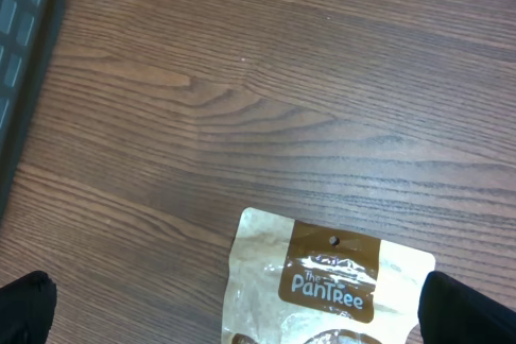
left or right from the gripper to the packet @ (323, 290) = Right.
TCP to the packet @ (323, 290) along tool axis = 13 centimeters.
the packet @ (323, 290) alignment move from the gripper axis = Right by 7 centimeters, down by 13 centimeters.
